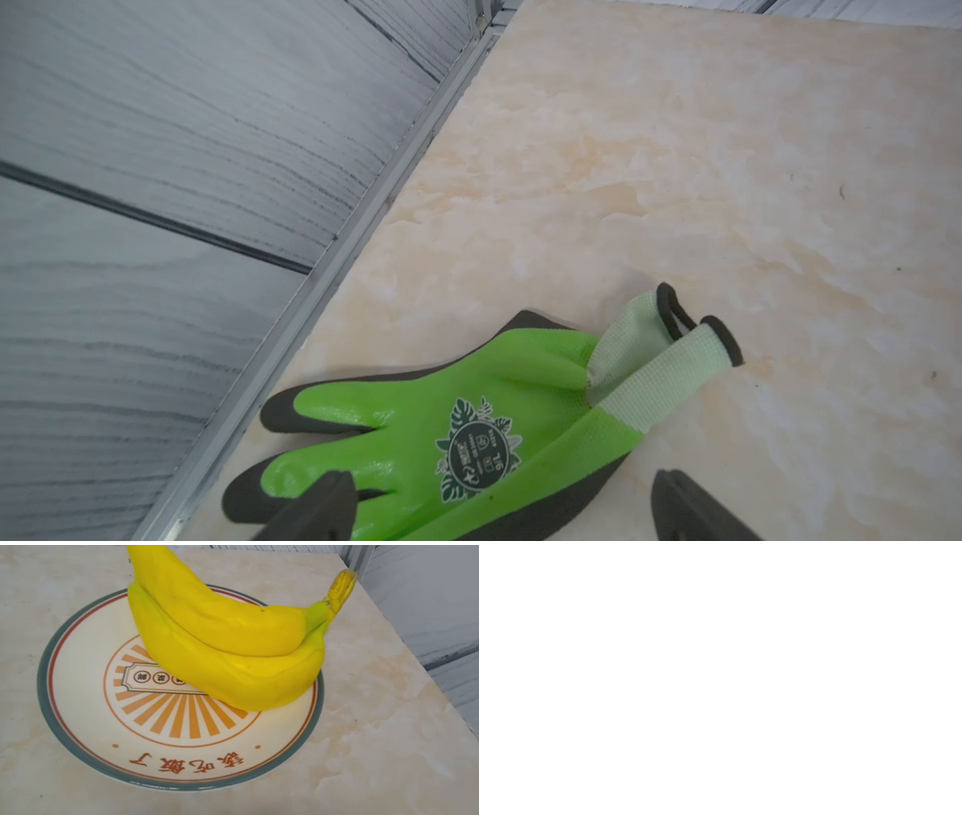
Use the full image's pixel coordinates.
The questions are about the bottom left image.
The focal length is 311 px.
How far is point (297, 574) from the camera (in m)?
0.379
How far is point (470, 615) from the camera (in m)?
0.318
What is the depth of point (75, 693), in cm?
20.5
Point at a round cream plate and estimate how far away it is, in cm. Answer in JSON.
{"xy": [188, 752], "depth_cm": 19.5}
